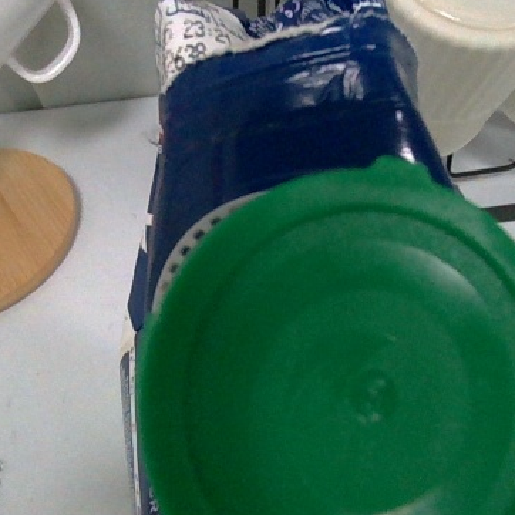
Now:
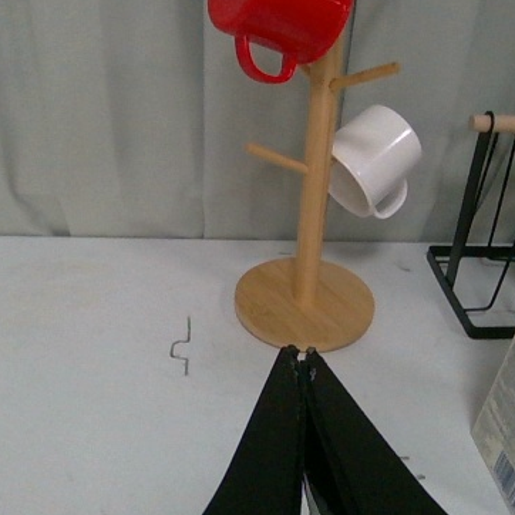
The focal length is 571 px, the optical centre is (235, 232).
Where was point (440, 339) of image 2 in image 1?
hidden
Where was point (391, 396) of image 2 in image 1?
[55, 396]
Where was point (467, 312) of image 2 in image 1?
hidden
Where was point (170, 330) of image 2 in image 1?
out of view
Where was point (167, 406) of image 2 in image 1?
out of view
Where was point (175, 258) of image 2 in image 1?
out of view
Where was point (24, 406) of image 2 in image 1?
out of view
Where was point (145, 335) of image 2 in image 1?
out of view
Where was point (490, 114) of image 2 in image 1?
out of view
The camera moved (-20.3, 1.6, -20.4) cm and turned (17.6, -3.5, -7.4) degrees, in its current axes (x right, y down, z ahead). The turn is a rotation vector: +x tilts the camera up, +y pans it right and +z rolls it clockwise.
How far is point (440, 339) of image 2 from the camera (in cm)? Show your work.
Match in image 1: hidden, so can't triangulate
Estimated depth ~ 49.5 cm
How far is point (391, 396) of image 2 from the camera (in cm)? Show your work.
Match in image 1: (55, 396)
Lens distortion: small
With the camera's turn undone = (55, 396) rotated by (-17.6, 3.5, 7.4) degrees = (36, 578)
Shift in x = 36 - 391 = -355 px
Pixels from centre = 36 - 235 = -199 px
Depth = (focal length * move right - pixels from centre * move ahead) / shift = (571 * (-20.3) - (-199) * (-20.4)) / (-355) = (-11591.3 - 4059.6) / (-355) = -15650.9 / (-355) = 44.1 cm
